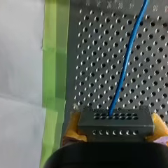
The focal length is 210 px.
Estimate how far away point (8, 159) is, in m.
0.501
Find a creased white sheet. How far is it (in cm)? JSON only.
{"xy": [1, 70], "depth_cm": 44.9}
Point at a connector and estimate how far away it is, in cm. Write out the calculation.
Location: (116, 119)
Opposite edges: (78, 123), (152, 123)
Apparent size = 152 − 78 = 74 px
True size ≈ 4.0 cm
Depth = focal length × true size / apparent size = 210 × 4.0 / 74 = 11.4 cm
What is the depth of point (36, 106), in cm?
44.6
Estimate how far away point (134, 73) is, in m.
0.387
